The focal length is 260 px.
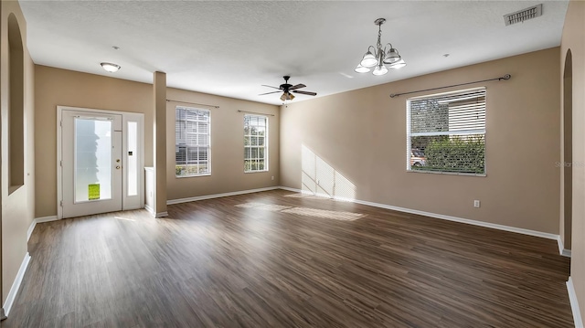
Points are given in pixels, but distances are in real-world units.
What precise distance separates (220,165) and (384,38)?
5.10 m

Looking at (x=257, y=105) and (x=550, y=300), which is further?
(x=257, y=105)

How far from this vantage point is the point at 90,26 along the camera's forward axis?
3.13 metres

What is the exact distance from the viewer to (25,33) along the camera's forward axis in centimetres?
292

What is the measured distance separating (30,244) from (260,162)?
5.43 m

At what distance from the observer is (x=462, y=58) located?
4.25 m

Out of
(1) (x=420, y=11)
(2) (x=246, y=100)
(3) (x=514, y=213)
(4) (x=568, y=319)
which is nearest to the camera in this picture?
(4) (x=568, y=319)

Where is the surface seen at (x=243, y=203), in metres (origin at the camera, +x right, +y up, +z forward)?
(-1.17, -0.94, 6.25)

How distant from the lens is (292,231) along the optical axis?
413cm

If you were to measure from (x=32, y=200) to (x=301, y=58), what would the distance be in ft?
16.6

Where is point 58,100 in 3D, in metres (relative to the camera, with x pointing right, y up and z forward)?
(-4.23, 1.15, 4.70)

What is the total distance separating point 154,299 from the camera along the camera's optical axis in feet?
7.41

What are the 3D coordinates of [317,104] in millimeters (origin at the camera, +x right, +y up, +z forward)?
(701, 1657, 7266)

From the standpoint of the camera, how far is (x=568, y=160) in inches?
129

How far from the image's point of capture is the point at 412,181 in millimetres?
5316

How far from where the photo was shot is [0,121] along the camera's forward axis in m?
1.98

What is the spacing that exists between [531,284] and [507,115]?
279cm

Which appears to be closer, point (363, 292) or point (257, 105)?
point (363, 292)

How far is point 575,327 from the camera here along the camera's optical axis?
1.89m

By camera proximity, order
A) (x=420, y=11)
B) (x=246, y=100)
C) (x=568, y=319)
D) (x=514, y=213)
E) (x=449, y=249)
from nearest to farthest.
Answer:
(x=568, y=319), (x=420, y=11), (x=449, y=249), (x=514, y=213), (x=246, y=100)

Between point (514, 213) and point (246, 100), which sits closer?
point (514, 213)

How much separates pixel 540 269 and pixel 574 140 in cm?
150

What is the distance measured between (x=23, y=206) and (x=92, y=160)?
2.52 meters
